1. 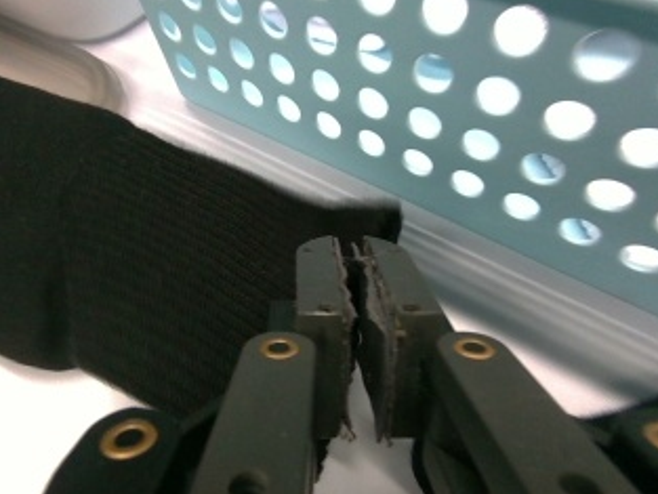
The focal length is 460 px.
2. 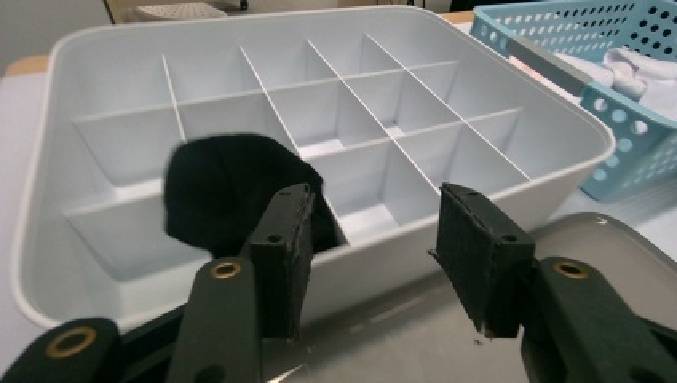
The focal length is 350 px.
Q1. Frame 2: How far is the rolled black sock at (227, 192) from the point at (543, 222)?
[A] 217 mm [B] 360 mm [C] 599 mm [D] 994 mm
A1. A

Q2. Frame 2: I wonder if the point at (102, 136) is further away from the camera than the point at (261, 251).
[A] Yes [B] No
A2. A

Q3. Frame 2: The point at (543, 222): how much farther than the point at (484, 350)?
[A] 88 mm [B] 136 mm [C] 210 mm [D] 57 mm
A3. D

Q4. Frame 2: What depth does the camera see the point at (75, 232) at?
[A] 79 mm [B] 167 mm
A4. B

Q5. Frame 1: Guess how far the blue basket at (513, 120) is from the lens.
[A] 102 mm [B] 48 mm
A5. A

